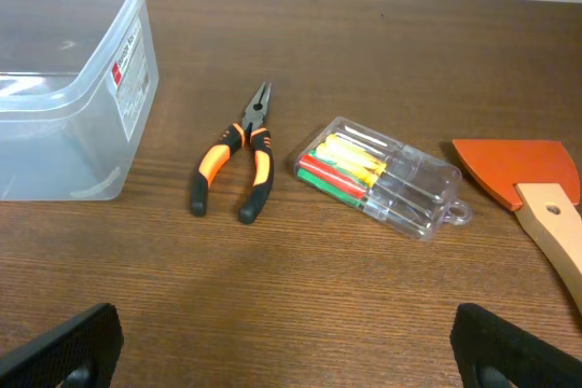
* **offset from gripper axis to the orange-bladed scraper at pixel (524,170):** Right: 20 centimeters, down: 3 centimeters.
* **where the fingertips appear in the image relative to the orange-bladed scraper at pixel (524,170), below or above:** Below.
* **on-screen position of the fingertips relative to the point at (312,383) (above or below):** Above.
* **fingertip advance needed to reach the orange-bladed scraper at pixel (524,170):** 19 centimeters.
